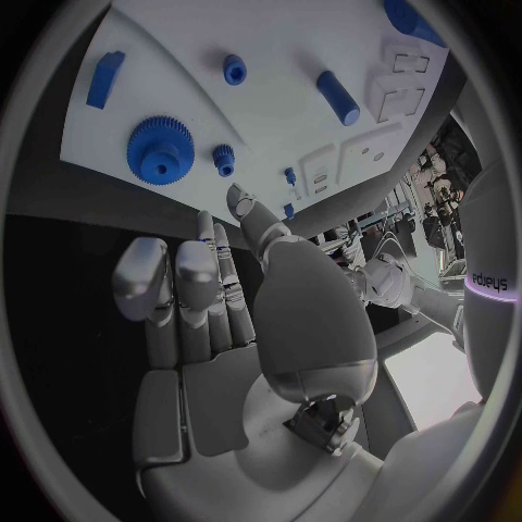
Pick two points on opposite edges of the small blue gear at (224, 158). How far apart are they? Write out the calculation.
Physical span ≈ 2.6 cm
Endpoints: (224, 145), (224, 176)
Apparent span = 176 - 145 = 31 px
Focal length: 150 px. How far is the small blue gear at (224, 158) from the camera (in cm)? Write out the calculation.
Distance = focal length * physical span / apparent span = 150 * 2.6 / 31 = 12.6 cm
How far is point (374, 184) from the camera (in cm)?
31.5
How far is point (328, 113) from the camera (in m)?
0.114
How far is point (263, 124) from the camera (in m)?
0.114
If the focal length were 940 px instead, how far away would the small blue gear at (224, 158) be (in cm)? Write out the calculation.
Distance = focal length * physical span / apparent span = 940 * 2.6 / 31 = 78.8 cm
